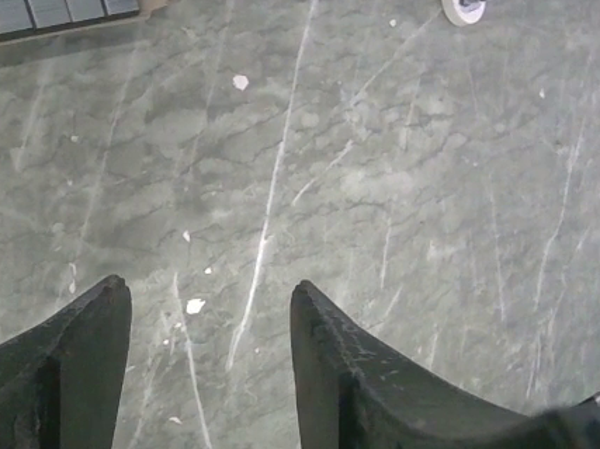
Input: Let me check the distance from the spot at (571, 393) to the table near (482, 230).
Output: 15.3cm.
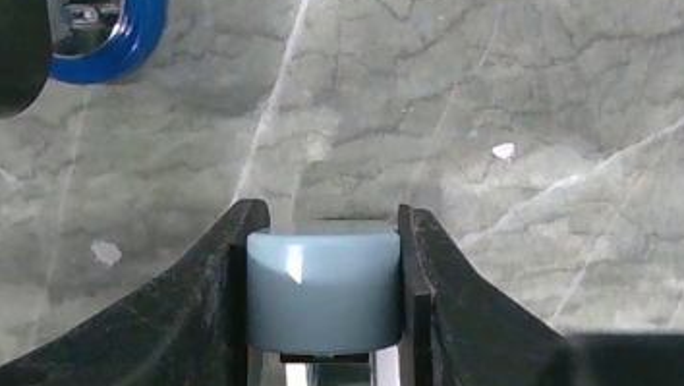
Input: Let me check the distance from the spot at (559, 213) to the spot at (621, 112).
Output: 2.5cm.
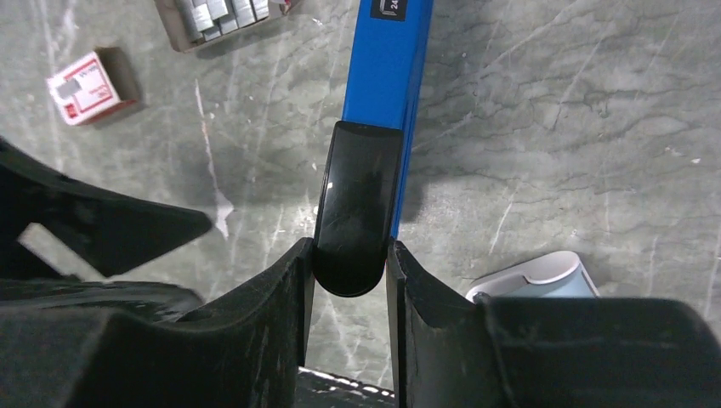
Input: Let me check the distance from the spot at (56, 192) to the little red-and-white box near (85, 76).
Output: 10.8cm.
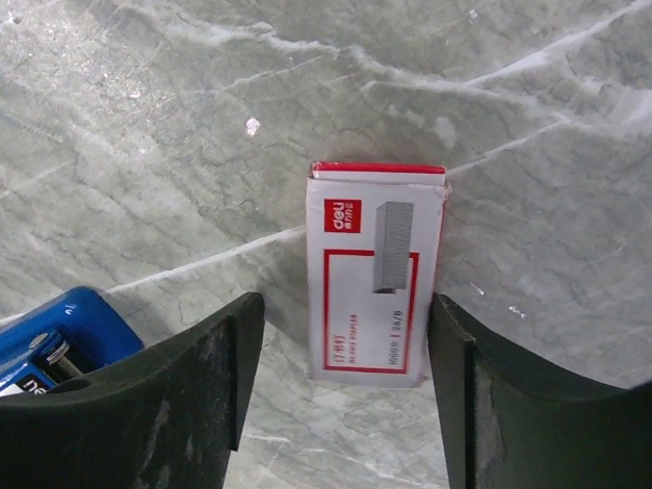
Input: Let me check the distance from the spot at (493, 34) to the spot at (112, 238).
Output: 12.8cm.
